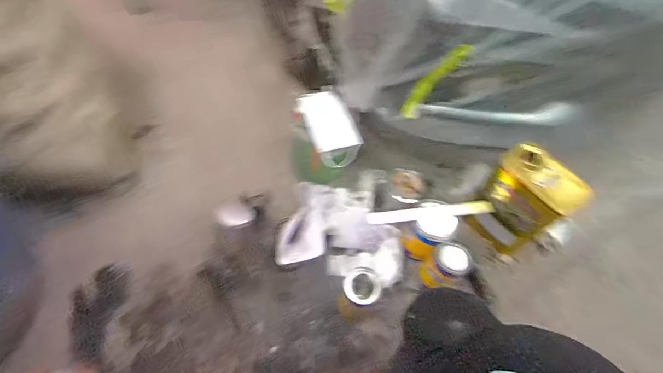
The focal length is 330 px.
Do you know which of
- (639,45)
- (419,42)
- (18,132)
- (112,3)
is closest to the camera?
(419,42)

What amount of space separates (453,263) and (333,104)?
17.65 inches

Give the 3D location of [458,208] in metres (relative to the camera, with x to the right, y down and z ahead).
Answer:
(0.292, 0.050, 0.760)

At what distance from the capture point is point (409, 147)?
1023 mm

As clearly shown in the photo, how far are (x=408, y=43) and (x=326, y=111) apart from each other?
0.242 metres

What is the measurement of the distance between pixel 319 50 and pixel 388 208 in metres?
0.449

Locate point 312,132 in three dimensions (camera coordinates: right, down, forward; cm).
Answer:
(-4.5, -12.7, 78.2)

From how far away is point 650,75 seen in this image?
0.940m

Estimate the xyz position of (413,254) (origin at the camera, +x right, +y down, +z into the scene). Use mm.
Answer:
(197, 164, 799)

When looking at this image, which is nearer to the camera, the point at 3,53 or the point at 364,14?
the point at 364,14

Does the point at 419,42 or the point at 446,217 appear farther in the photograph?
the point at 446,217

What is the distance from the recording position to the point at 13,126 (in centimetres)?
69.1

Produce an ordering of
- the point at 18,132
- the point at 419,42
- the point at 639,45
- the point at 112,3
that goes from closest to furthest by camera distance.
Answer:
1. the point at 419,42
2. the point at 18,132
3. the point at 639,45
4. the point at 112,3

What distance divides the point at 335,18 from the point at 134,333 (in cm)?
78.5

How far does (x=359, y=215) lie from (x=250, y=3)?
80.7 centimetres

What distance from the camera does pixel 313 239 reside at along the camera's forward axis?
0.692 m

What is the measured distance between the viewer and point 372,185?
88.4 centimetres

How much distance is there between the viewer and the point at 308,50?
88.2cm

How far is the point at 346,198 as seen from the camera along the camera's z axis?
858 mm

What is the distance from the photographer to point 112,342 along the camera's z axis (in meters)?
0.687

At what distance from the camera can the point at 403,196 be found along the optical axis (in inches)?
33.21

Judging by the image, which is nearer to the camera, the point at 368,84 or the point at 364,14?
the point at 364,14

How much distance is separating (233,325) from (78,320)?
1.183 feet
